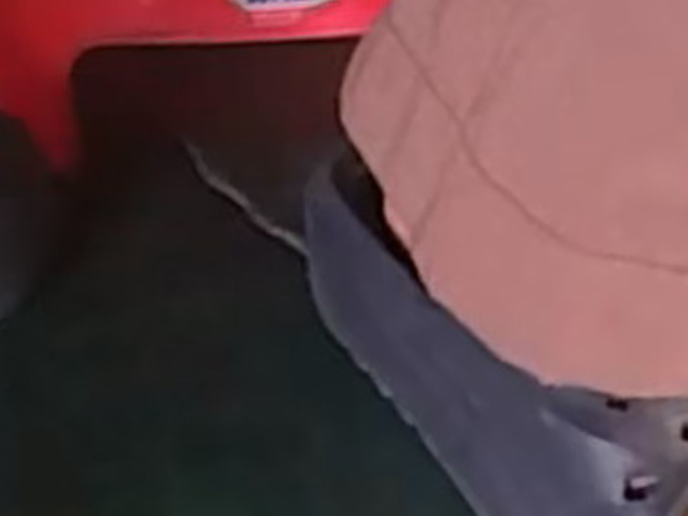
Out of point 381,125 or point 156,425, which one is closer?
point 381,125

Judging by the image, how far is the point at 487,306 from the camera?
22.4 cm

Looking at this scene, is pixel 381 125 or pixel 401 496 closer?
pixel 381 125

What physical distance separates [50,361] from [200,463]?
0.071 meters

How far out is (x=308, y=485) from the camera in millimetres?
481

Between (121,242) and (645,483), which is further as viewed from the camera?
(121,242)

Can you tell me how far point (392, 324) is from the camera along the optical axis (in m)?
0.480

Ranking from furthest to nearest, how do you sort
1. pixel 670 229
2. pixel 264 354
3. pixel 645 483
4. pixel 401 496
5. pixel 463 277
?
1. pixel 264 354
2. pixel 401 496
3. pixel 645 483
4. pixel 463 277
5. pixel 670 229

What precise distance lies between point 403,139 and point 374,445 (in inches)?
9.67

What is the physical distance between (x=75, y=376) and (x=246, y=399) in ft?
0.201

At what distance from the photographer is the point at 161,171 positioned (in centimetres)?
58.7

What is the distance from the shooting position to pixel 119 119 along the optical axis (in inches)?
23.68

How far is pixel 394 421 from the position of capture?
1.625ft

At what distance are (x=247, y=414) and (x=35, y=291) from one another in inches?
3.82

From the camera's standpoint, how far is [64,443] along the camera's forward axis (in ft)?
1.616

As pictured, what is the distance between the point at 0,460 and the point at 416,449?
0.459ft

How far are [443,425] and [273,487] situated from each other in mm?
62

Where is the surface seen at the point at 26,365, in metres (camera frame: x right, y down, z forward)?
(-0.113, 0.038, 0.517)

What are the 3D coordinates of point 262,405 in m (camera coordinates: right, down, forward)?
(-0.029, 0.052, 0.508)

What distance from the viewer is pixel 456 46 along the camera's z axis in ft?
0.796

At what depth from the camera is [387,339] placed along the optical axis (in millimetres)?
484

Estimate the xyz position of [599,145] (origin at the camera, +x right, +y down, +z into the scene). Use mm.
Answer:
(36, -16, 206)

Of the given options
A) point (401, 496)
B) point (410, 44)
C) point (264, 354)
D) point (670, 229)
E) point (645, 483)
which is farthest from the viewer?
point (264, 354)
